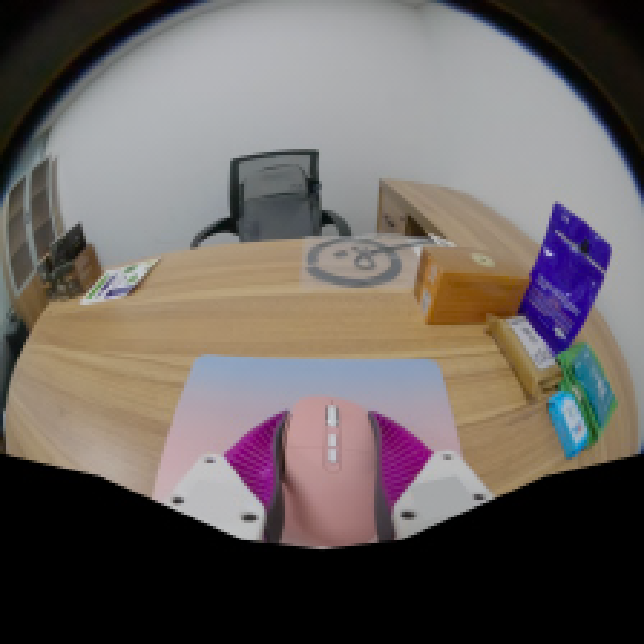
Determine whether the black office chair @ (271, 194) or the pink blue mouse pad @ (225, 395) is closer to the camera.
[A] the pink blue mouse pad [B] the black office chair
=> A
